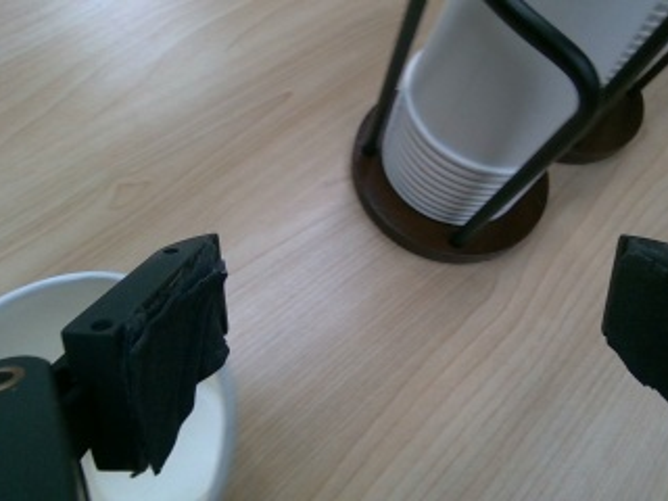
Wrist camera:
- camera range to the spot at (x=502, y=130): 16 centimetres
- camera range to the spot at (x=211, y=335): 9 centimetres
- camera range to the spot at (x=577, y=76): 11 centimetres
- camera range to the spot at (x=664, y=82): 29 centimetres
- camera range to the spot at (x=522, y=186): 16 centimetres
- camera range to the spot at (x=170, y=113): 25 centimetres
